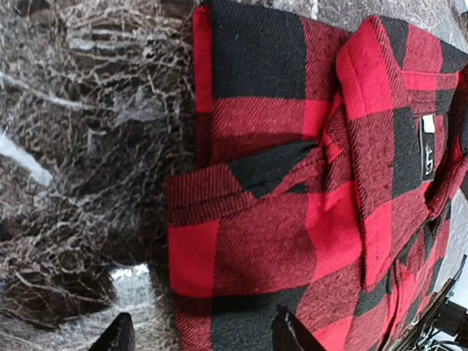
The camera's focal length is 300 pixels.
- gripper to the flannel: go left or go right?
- right
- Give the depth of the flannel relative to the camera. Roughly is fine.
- about 0.10m
